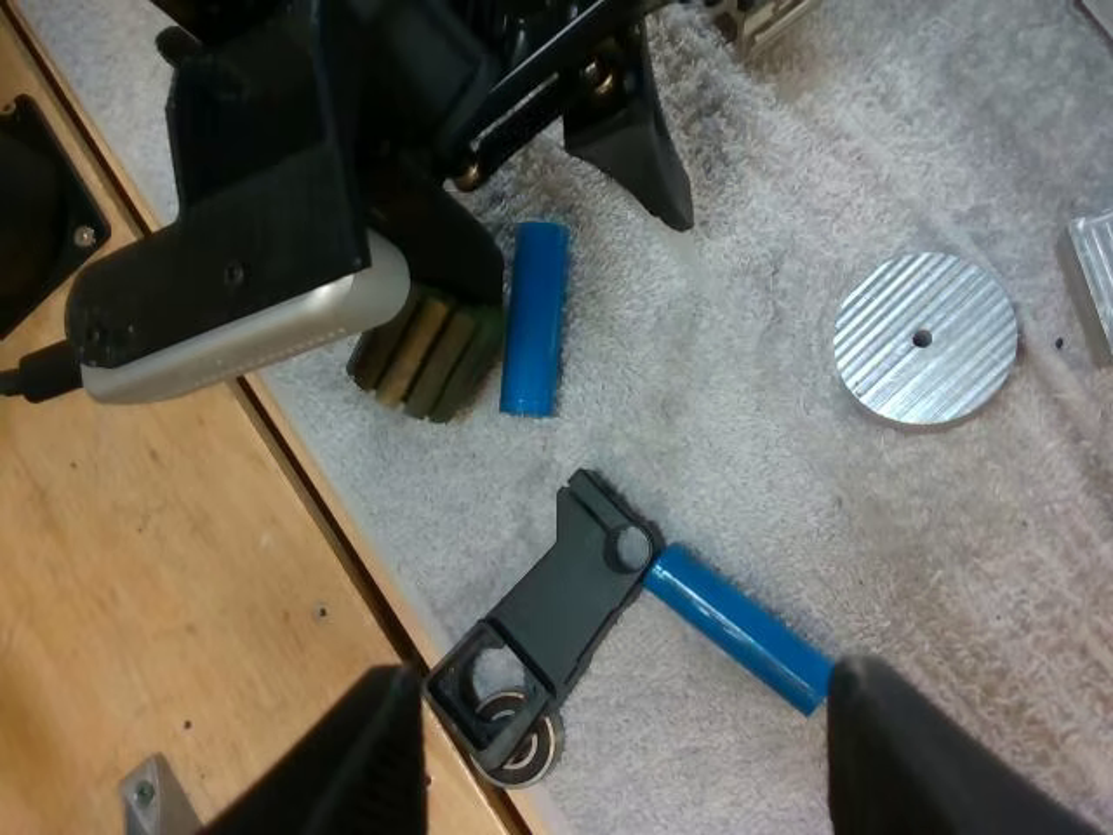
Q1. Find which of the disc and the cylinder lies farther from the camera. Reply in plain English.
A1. The farther one is the cylinder.

